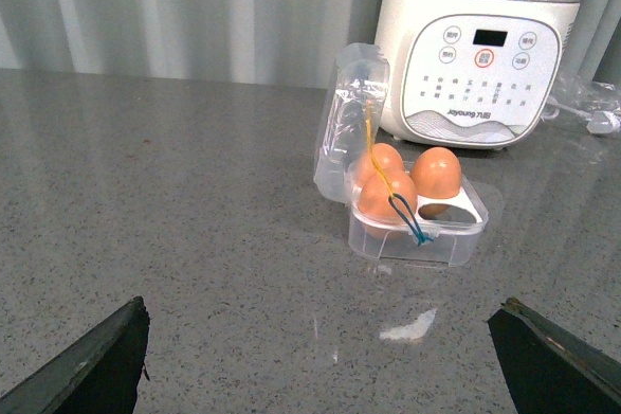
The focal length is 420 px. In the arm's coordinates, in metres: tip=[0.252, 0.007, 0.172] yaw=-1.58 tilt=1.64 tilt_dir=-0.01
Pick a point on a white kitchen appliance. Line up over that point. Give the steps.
White kitchen appliance: at (478, 55)
Going straight down, the gripper lands: below the image
Offset right in the image ≈ 0.197 m
Offset up in the image ≈ 0.393 m
Image right, in the arm's axes = (cos(yaw), sin(yaw)) = (cos(-1.58), sin(-1.58)) = (-0.009, -1.000)
Image up, in the arm's axes = (-sin(yaw), cos(yaw)) = (1.000, -0.009)
Move = offset right · image right + offset up · image up = 0.197 · (-0.009, -1.000) + 0.393 · (1.000, -0.009) = (0.391, -0.201) m
Goal = tip + move = (0.252, 0.007) + (0.391, -0.201) = (0.643, -0.194) m
Length of the move = √(0.391² + (-0.201)²) = 0.440 m
Lined up to begin with (within 0.02 m)? 0.440 ≥ 0.02, so no
